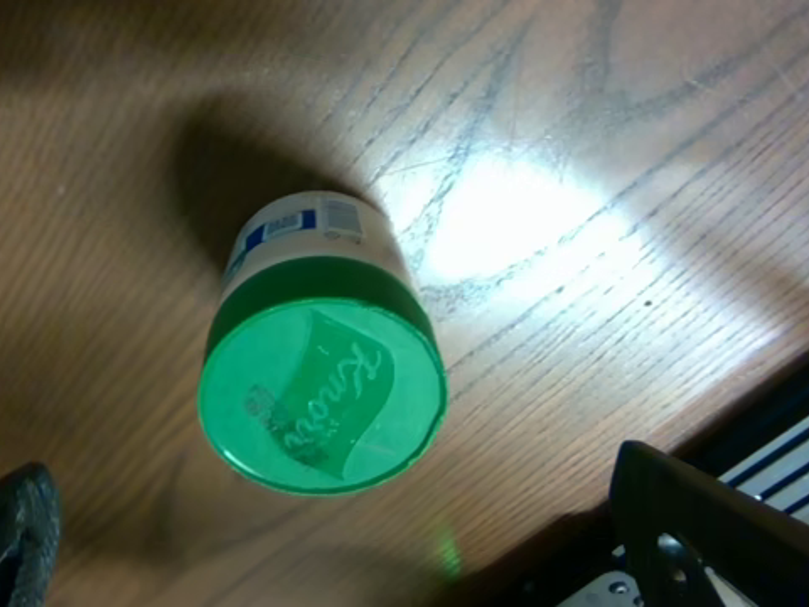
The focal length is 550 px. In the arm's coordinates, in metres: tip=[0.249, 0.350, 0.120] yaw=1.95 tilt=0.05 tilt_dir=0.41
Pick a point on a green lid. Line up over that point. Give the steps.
Green lid: pixel (321, 397)
Where the gripper would land: (324, 361)
Gap right in the image ≈ -0.001 m
Gap up in the image ≈ -0.010 m
Image right, in the arm's axes = (cos(yaw), sin(yaw)) = (cos(1.95), sin(1.95)) = (-0.370, 0.929)
Image up, in the arm's axes = (-sin(yaw), cos(yaw)) = (-0.929, -0.370)
Move = gap right × image right + gap up × image up = -0.001 × (-0.370, 0.929) + (-0.010) × (-0.929, -0.370) = (0.010, 0.003) m
Target = tip + move = (0.249, 0.350) + (0.010, 0.003) = (0.259, 0.353) m
Distance to move = √(0.010² + 0.003²) = 0.010 m
Lined up before the move (within 0.02 m)? 0.010 < 0.02, so yes
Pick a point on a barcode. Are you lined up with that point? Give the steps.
Barcode: pixel (342, 214)
Where the gripper would land: (324, 361)
Gap right in the image ≈ 0.006 m
Gap up in the image ≈ 0.020 m
Image right, in the arm's axes = (cos(yaw), sin(yaw)) = (cos(1.95), sin(1.95)) = (-0.370, 0.929)
Image up, in the arm's axes = (-sin(yaw), cos(yaw)) = (-0.929, -0.370)
Move = gap right × image right + gap up × image up = 0.006 × (-0.370, 0.929) + 0.020 × (-0.929, -0.370) = (-0.021, -0.002) m
Target = tip + move = (0.249, 0.350) + (-0.021, -0.002) = (0.228, 0.348) m
Distance to move = √((-0.021)² + (-0.002)²) = 0.021 m
Lined up (within 0.02 m)? 0.021 ≥ 0.02, so no
